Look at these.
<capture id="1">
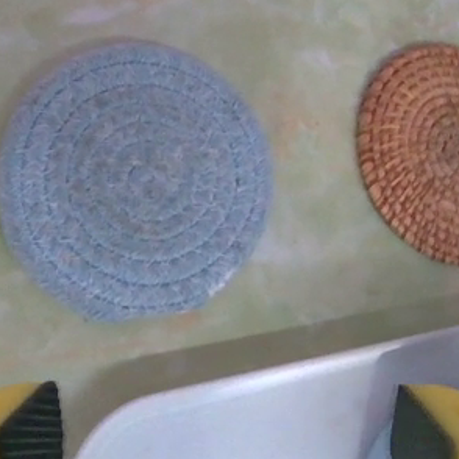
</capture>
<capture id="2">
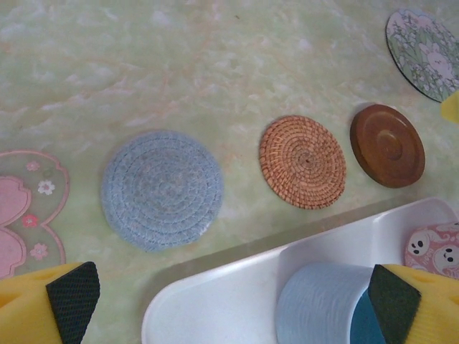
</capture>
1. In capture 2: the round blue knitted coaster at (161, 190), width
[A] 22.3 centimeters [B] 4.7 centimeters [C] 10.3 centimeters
[C]
